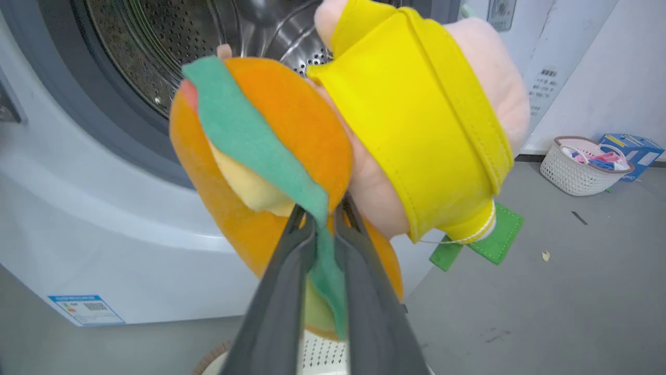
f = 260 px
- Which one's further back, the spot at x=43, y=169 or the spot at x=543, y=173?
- the spot at x=543, y=173
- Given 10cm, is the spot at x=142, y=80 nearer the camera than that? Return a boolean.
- false
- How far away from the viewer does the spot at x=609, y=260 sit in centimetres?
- 74.7cm
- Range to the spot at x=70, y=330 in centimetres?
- 41.7cm
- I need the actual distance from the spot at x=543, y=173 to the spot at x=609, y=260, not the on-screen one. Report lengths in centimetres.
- 43.4cm
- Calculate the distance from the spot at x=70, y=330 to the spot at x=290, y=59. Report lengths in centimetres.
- 66.8cm
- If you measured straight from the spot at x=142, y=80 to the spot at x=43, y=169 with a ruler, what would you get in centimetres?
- 13.4cm
